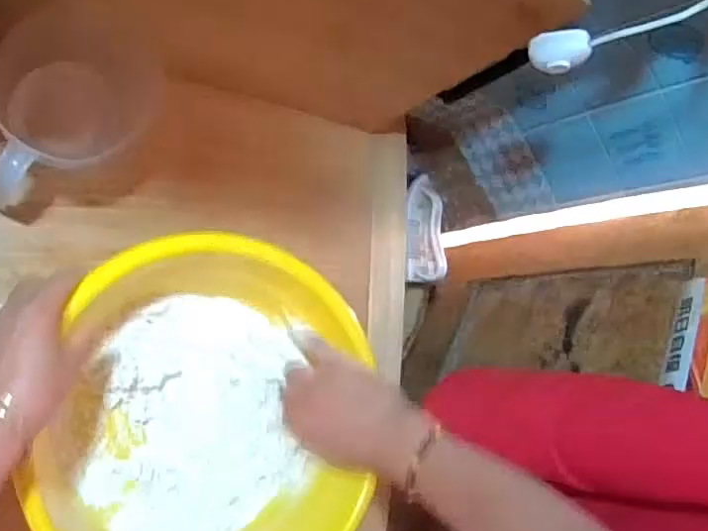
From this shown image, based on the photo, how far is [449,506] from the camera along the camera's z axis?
38.0cm

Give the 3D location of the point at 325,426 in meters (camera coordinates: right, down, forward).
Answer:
(-0.021, 0.127, 0.473)

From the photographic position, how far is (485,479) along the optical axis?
0.364m

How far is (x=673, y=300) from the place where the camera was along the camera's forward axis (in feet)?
2.016

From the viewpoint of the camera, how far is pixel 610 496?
45.3cm

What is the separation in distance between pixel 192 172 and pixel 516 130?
0.391m

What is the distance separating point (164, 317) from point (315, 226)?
0.722ft

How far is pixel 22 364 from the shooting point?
0.320 m

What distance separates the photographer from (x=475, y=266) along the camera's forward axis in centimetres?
89.7

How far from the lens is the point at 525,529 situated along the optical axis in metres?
0.324

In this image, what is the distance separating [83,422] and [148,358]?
8.0 cm

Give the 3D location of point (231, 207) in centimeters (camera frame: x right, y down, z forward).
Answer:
(-12.6, -6.1, 62.8)

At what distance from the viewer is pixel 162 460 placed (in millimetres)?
503

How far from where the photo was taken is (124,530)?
1.519 feet

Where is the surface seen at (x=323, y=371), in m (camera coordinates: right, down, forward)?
(-0.024, 0.085, 0.487)
